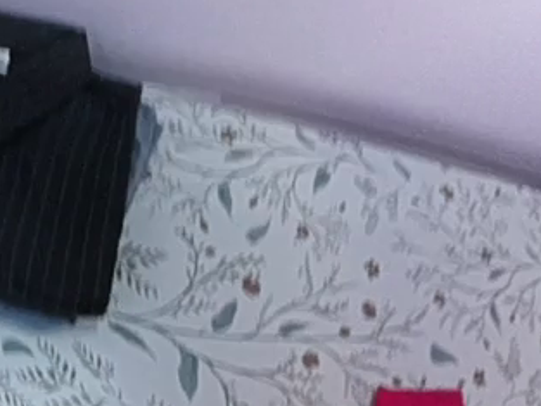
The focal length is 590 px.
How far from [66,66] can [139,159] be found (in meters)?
0.102

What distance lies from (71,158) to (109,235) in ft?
0.211

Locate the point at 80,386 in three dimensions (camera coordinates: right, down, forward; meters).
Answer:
(-0.128, 0.125, 0.371)

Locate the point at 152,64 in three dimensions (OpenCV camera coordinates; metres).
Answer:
(-0.104, -0.127, 0.521)

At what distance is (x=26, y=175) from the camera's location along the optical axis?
38.4 centimetres

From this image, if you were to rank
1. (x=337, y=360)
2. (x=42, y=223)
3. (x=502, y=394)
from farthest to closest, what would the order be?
(x=502, y=394) > (x=337, y=360) > (x=42, y=223)

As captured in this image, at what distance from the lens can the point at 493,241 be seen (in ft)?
1.940

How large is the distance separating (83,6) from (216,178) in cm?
18.5

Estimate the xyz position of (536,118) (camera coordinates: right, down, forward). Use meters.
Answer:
(0.292, -0.095, 0.599)

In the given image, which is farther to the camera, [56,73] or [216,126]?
[216,126]

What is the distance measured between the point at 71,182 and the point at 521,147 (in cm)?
49.9

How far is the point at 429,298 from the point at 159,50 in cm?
32.7

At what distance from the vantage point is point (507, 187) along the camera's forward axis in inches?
25.36

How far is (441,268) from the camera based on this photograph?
1.785 feet

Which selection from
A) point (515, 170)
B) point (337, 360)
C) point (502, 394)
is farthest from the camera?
point (515, 170)

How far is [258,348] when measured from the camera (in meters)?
0.435

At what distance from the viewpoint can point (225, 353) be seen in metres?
0.423

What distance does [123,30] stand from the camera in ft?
1.584

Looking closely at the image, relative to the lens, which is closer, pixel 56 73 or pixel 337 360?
pixel 56 73

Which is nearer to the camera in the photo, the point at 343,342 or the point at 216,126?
the point at 343,342

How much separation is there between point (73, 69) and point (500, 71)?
393 millimetres

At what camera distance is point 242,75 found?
540mm

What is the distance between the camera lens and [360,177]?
56.3cm
